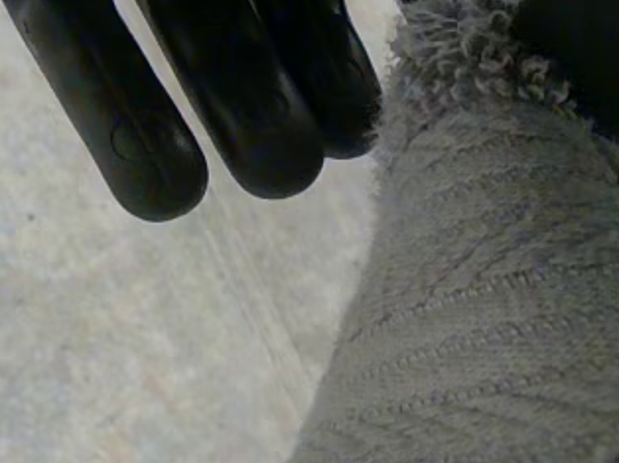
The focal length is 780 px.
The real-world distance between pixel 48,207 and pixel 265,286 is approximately 19 centimetres.
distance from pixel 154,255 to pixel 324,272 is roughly 16 centimetres
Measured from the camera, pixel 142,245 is 66 centimetres away.
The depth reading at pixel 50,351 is 64 centimetres.
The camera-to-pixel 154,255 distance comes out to 67 centimetres.
